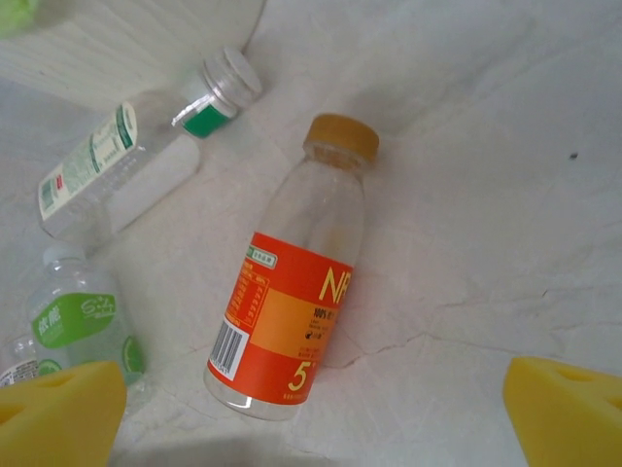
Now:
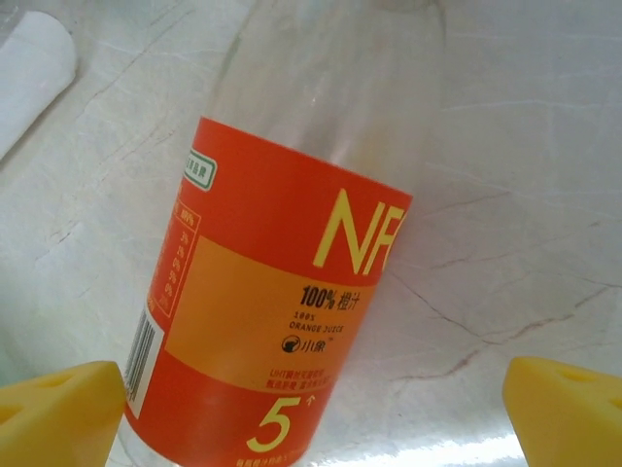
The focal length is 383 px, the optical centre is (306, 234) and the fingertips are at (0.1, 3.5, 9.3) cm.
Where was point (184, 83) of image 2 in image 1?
[248, 187]
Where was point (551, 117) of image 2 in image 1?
[411, 242]
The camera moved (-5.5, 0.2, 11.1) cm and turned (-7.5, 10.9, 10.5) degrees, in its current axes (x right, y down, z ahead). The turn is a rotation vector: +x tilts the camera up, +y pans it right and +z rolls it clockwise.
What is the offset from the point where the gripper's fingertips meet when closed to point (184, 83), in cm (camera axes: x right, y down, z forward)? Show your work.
Match in image 1: (248, 187)
Lens distortion: small
Without the rotation = (248, 187) rotated by (7.5, -10.9, -10.5) degrees = (155, 151)
Disparity in y = 151 - 83 = 68 px
Pixels from centre = 151 - 234 = -83 px
Depth = (focal length * move down - pixels from centre * move ahead) / disparity = (383 * 0.2 - (-83) * 11.1) / 68 = (76.6 - (-921.3)) / 68 = 997.9 / 68 = 14.7 cm
Right of the camera = (x - centre x) * depth / focal length = (184 - 306) * 14.7 / 383 = -4.7 cm
Down from the camera = (y - centre y) * depth / focal length = (83 - 234) * 14.7 / 383 = -5.8 cm
From the fingertips = (right, down, depth) - fingertips = (-4.7, -5.8, 14.7) - (0.1, 3.5, 9.3) = (-4.8, -9.3, 5.4) cm
Between the fingers? no
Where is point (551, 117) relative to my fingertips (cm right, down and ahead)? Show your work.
Match in image 1: (411, 242)
Lens distortion: small
Without the rotation = (411, 242) rotated by (7.5, -10.9, -10.5) degrees = (332, 180)
Disparity in x = 332 - 551 = -219 px
Pixels from centre = 332 - 306 = 26 px
Depth = (focal length * move right - pixels from centre * move ahead) / disparity = (383 * (-5.5) - 26 * 11.1) / (-219) = (-2106.5 - 288.6) / (-219) = -2395.1 / (-219) = 10.9 cm
Right of the camera = (x - centre x) * depth / focal length = (551 - 306) * 10.9 / 383 = 7.0 cm
Down from the camera = (y - centre y) * depth / focal length = (117 - 234) * 10.9 / 383 = -3.3 cm
From the fingertips = (right, down, depth) - fingertips = (7.0, -3.3, 10.9) - (0.1, 3.5, 9.3) = (6.9, -6.8, 1.6) cm
Between the fingers? no
